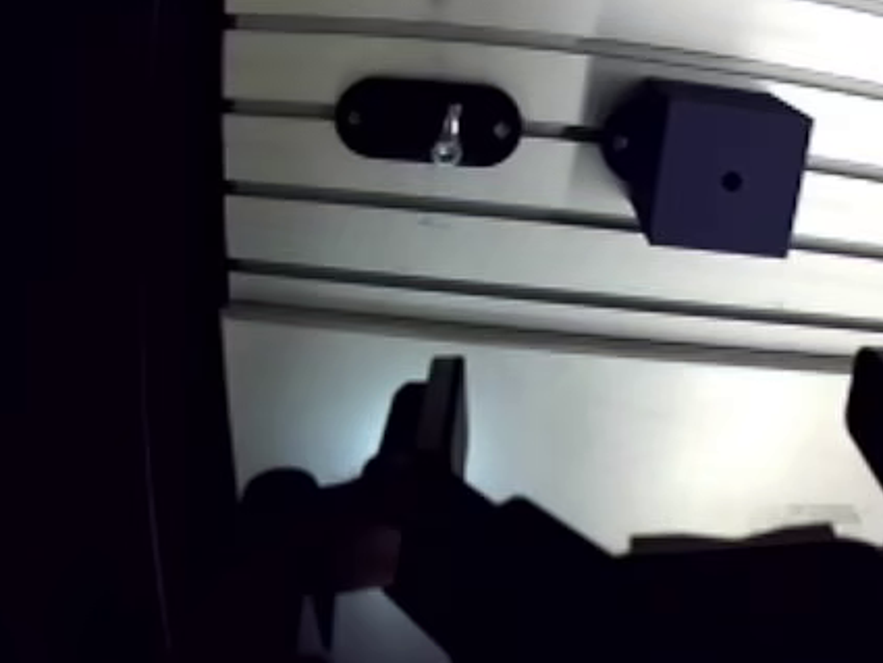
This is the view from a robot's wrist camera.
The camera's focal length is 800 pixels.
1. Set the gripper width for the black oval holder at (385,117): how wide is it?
~4.6 centimetres
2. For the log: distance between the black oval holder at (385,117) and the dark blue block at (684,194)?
~16.7 centimetres
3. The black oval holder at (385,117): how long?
~10.5 centimetres
